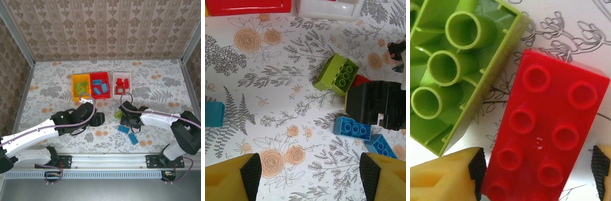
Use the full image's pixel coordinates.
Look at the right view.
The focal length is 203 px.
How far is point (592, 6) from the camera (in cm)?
8.1
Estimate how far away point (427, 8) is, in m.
0.071
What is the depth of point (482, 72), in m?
0.071
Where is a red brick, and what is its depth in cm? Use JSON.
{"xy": [548, 125], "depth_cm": 7.3}
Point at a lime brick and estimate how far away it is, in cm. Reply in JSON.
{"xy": [447, 58], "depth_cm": 7.8}
